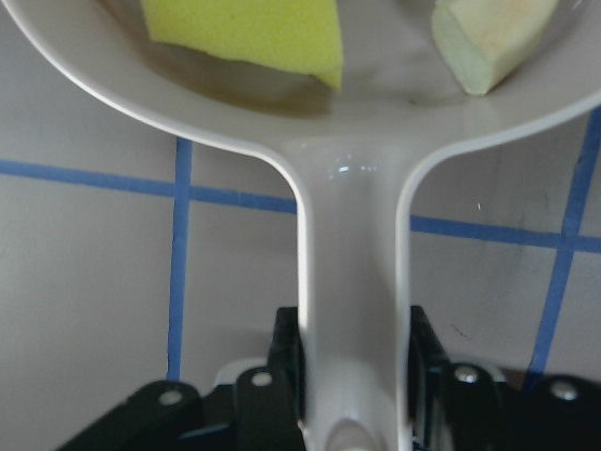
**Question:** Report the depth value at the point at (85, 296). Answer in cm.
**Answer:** 34.5

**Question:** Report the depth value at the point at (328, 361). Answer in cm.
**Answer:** 13.7

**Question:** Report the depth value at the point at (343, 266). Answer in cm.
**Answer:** 13.9

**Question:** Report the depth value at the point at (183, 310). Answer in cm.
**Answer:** 34.0

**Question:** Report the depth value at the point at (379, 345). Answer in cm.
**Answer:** 13.7

